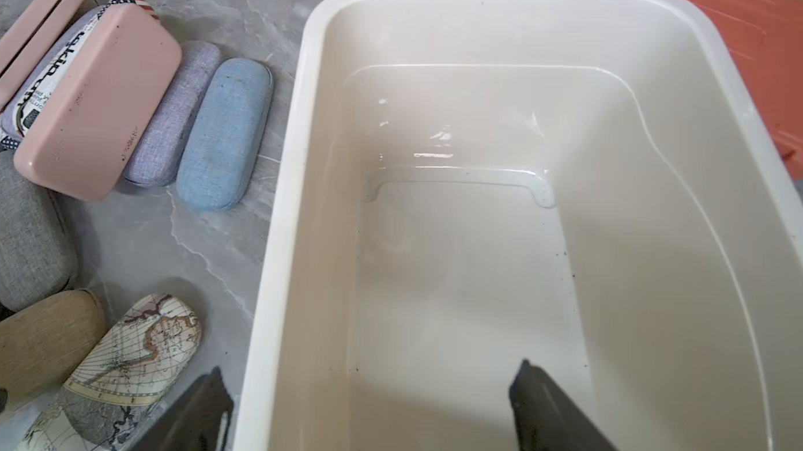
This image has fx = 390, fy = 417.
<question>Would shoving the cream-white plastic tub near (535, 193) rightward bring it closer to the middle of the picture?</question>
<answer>No</answer>
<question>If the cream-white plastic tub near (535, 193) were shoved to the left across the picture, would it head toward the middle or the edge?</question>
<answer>The middle</answer>
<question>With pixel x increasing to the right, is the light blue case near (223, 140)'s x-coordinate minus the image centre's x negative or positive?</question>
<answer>Negative</answer>
